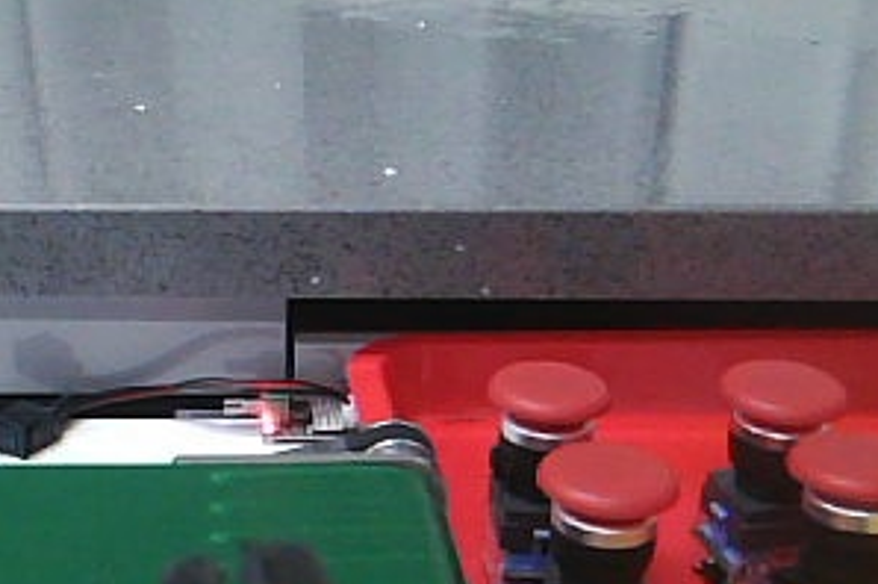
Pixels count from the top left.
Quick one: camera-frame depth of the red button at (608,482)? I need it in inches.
About 15.7 inches.
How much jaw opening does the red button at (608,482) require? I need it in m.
About 0.037 metres.
